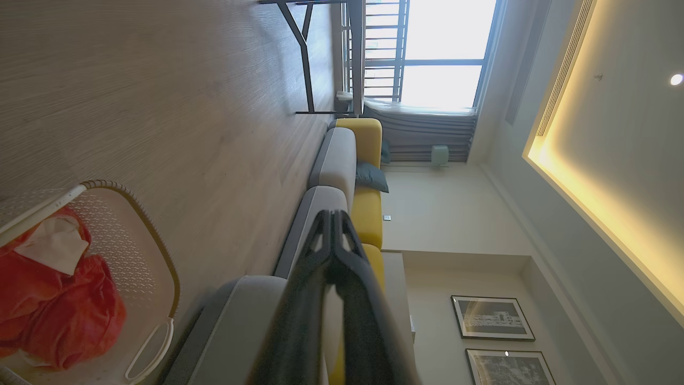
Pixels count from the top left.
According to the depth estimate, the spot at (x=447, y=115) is 3.48 m from the camera.
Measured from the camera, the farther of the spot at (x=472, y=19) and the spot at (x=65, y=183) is the spot at (x=472, y=19).
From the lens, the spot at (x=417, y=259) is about 2.59 m away.
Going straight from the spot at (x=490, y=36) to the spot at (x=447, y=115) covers 1.02 m.
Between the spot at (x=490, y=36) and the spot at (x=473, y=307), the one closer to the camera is the spot at (x=473, y=307).
